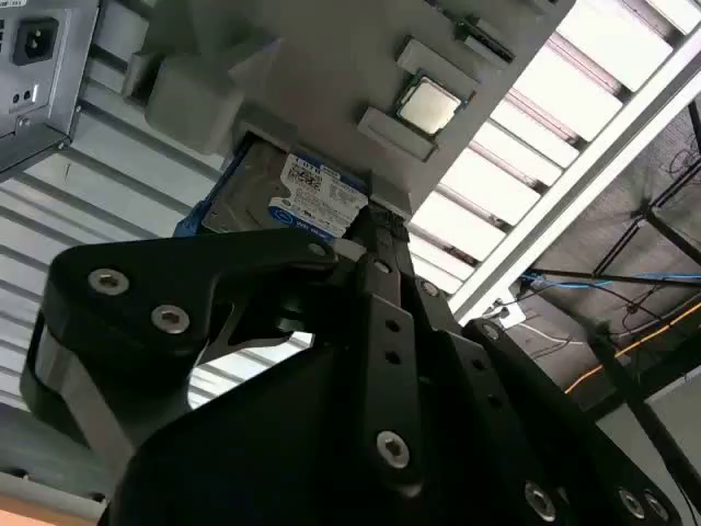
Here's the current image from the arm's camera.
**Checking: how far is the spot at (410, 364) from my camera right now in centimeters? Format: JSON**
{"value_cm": 8.5}

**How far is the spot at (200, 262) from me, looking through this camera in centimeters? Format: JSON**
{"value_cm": 8.8}

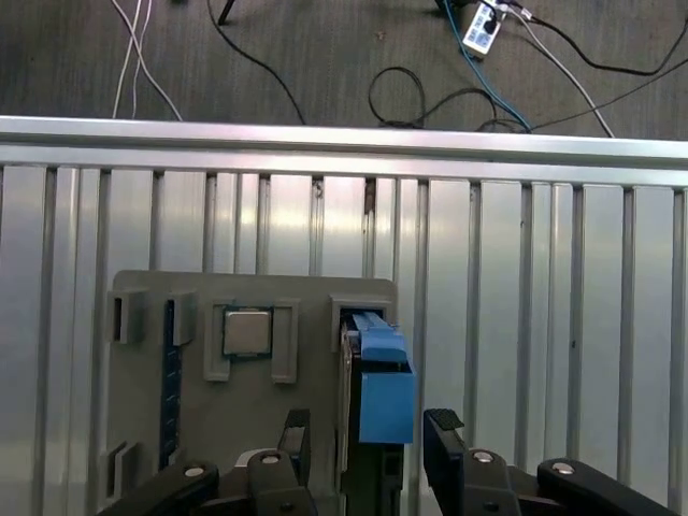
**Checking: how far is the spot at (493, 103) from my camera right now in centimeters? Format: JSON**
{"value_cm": 118.8}

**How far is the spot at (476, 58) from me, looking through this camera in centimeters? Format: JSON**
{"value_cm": 119.0}

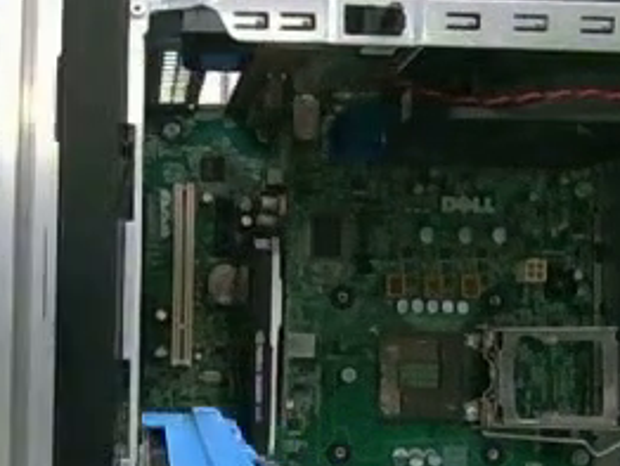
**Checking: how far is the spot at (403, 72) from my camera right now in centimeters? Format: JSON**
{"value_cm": 34.1}

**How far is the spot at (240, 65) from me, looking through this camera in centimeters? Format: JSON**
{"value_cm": 33.4}

